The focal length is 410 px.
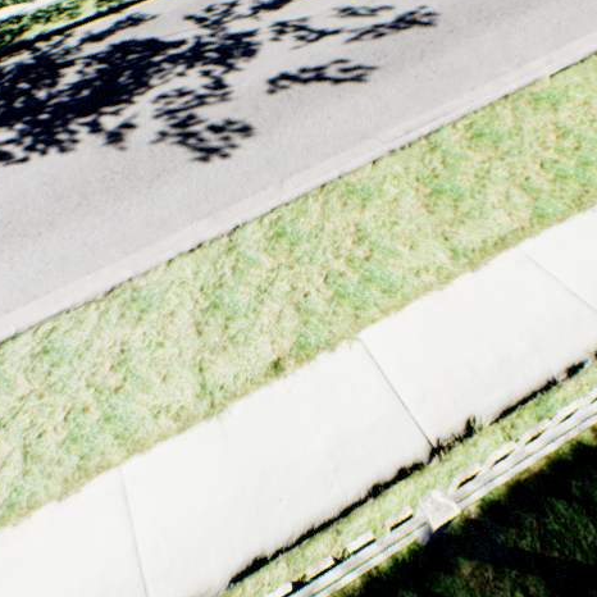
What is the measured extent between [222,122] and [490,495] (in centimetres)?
586

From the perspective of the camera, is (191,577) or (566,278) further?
(566,278)

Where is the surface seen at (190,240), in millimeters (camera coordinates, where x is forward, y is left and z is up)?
(4758, 1240, 675)

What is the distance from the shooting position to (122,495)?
3.28 metres

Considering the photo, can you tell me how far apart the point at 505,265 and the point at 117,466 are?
380cm

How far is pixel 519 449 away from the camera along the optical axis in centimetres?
200

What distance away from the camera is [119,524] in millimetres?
3161

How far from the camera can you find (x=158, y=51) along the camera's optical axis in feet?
26.8

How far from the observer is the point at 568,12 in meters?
6.15

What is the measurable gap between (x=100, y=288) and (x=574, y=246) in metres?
4.83

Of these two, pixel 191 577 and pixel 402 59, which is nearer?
pixel 191 577

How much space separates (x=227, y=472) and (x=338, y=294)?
182 centimetres

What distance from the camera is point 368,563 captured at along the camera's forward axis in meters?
2.54

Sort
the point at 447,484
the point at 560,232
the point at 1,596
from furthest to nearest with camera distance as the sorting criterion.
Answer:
1. the point at 560,232
2. the point at 1,596
3. the point at 447,484

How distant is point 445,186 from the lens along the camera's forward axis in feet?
14.6

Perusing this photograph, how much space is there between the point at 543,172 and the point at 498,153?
544 mm

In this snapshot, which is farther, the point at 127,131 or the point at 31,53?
the point at 31,53

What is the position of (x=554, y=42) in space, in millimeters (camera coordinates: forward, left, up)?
(5766, -3715, 3707)

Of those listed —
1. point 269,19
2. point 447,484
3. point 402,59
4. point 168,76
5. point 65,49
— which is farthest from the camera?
point 65,49

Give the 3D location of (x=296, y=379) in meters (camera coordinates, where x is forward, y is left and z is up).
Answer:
(3.53, 0.01, -0.69)

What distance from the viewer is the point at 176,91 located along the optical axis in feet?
23.2

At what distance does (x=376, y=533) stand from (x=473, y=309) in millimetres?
1961

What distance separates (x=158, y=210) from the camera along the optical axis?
536 cm
